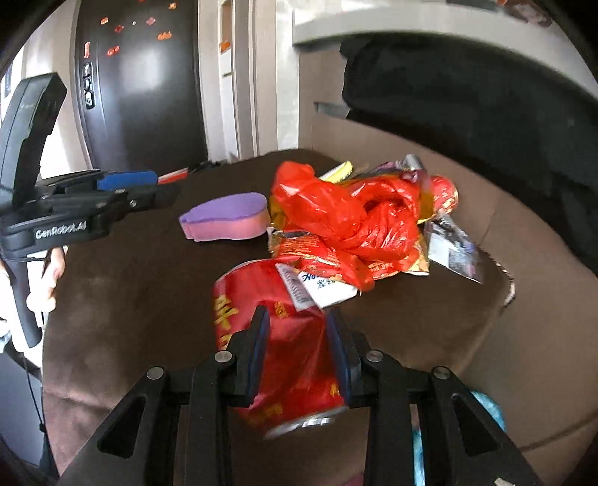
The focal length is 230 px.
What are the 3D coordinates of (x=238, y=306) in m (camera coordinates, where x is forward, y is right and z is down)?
(0.135, -0.036, 0.033)

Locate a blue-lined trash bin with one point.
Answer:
(495, 411)

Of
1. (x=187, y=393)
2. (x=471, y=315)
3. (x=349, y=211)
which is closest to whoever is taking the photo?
(x=187, y=393)

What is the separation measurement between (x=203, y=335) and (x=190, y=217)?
14.8 cm

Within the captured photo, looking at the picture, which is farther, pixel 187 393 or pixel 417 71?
pixel 417 71

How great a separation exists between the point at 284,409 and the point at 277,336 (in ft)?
0.14

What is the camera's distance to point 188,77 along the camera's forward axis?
129.5cm

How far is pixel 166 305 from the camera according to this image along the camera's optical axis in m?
0.19

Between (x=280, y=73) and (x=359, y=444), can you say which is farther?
(x=280, y=73)

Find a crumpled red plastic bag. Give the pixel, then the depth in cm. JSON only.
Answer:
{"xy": [348, 217], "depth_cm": 15.9}

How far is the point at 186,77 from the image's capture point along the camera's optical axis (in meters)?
1.29

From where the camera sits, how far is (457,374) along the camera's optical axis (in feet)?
0.47

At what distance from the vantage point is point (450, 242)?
0.800 feet

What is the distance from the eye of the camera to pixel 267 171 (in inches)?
16.68

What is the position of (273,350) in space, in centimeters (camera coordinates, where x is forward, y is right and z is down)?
(11.5, -1.3, 5.2)

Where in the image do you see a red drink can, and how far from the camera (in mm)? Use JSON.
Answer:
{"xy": [277, 337], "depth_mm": 121}

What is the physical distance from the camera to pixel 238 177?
0.41 meters

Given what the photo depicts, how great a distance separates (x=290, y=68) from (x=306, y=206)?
19.92 inches

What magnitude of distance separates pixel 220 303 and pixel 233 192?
259 mm

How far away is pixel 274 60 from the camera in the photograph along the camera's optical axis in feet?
1.28
